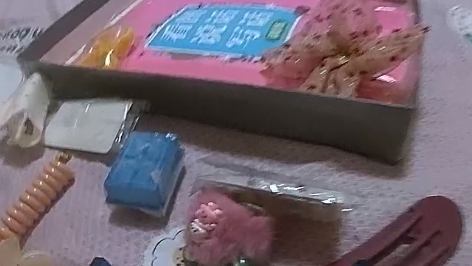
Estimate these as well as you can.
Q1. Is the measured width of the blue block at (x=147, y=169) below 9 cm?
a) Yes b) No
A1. a

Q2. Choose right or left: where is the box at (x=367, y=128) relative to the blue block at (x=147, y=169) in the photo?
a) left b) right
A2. b

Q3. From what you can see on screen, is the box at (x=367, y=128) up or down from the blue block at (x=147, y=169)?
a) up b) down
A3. a

